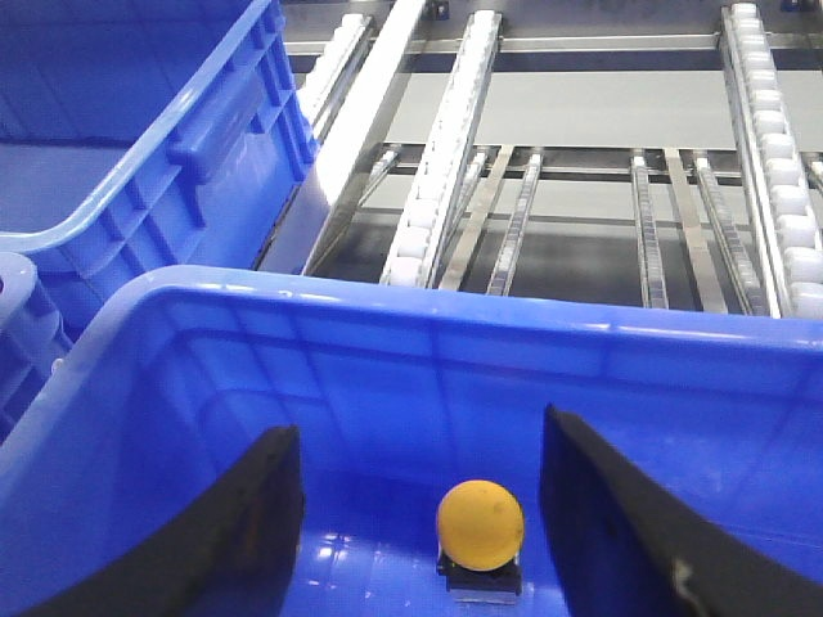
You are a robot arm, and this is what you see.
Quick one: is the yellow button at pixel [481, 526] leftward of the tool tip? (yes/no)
No
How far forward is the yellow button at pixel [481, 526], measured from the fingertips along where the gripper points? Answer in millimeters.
117 mm forward.
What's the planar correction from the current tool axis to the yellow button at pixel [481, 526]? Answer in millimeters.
29 mm right, then 115 mm down.
